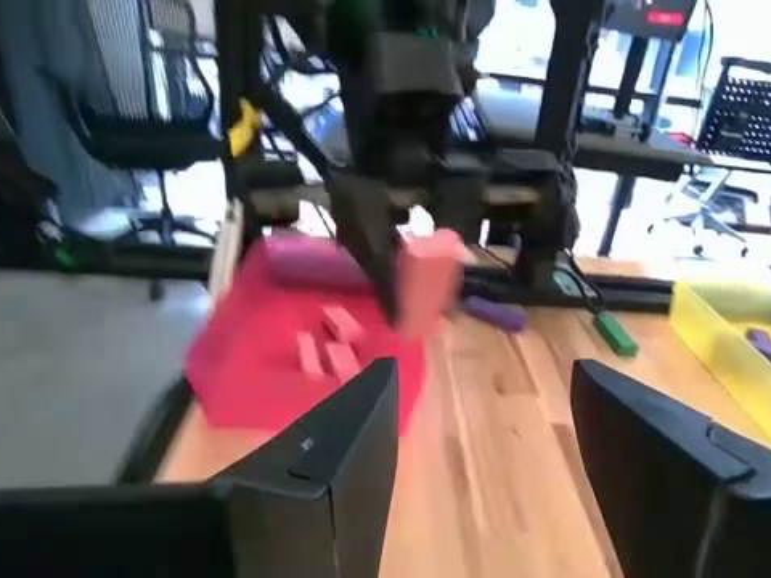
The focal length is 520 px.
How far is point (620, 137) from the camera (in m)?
1.074
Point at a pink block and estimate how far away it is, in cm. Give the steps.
Pixel: (429, 272)
Endpoints: (423, 336), (434, 234)
Apparent size = sqrt((434 - 423)^2 + (336 - 234)^2) = 103 px
Actual size ≈ 5.2 cm
Distance from the camera = focal length * actual size / apparent size = 520 * 5.2 / 103 = 26.3 cm
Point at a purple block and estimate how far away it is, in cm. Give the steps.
Pixel: (508, 318)
Endpoints: (466, 300), (526, 326)
Apparent size = sqrt((526 - 466)^2 + (326 - 300)^2) = 65 px
Actual size ≈ 8.0 cm
Distance from the camera = focal length * actual size / apparent size = 520 * 8.0 / 65 = 64.0 cm
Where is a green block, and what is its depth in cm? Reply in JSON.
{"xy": [607, 326], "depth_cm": 63.2}
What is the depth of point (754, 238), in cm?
351.8
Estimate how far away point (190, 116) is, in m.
2.307
